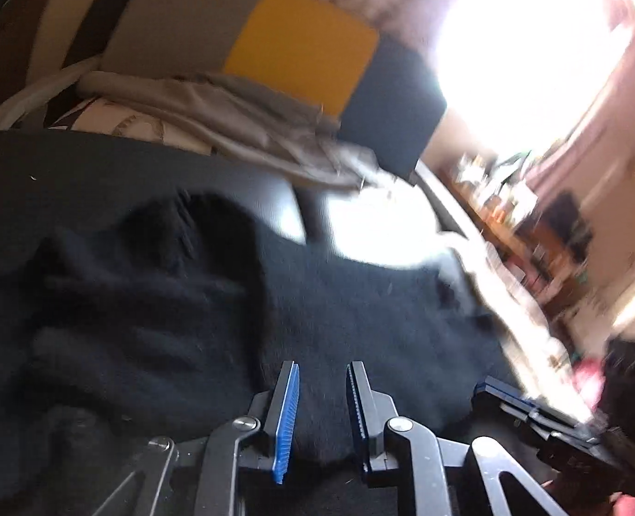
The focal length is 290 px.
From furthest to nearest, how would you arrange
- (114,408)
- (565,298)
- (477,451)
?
(565,298) > (114,408) > (477,451)

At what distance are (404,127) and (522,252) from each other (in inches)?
36.57

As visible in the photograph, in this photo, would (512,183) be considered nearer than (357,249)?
No

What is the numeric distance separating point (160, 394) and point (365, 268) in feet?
0.625

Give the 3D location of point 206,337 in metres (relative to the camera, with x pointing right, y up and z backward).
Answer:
(-0.061, -0.042, -0.143)

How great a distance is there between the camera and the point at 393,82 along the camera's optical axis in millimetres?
789

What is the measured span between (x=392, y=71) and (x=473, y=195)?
76.6 cm

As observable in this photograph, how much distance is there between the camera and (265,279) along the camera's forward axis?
0.174m

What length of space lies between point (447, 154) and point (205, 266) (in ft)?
4.854

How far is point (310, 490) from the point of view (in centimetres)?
10.8

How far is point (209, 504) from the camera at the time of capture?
0.128 ft

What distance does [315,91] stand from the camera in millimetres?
740

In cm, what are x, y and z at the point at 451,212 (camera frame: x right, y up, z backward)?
(43.6, 15.8, -85.8)

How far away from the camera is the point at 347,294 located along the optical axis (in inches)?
8.51

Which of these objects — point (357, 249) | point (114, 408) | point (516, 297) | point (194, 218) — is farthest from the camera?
point (516, 297)

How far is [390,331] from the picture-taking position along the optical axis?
0.210 meters

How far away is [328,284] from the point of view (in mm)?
212

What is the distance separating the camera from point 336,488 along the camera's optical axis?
11.4 cm

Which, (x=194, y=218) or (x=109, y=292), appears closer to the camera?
(x=109, y=292)

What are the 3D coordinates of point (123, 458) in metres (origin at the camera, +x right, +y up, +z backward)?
(-0.086, -0.083, -0.078)

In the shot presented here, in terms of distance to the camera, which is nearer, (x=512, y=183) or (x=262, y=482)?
(x=262, y=482)

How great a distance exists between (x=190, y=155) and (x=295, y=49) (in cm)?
60.6

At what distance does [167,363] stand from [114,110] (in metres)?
0.587
